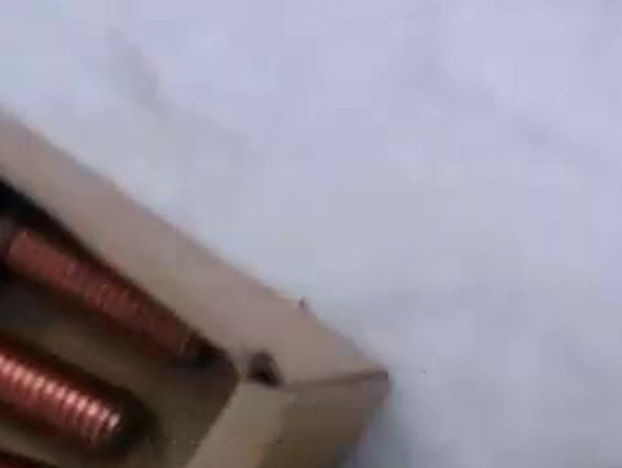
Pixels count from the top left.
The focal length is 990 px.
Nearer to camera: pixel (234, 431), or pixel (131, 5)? Pixel (234, 431)
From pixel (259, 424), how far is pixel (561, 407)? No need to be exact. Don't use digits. Two inches
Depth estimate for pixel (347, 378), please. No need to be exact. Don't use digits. Four inches
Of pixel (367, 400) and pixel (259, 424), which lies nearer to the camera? Pixel (259, 424)
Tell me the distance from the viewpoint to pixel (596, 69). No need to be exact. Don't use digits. Five inches
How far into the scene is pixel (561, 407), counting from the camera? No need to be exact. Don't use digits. Five inches
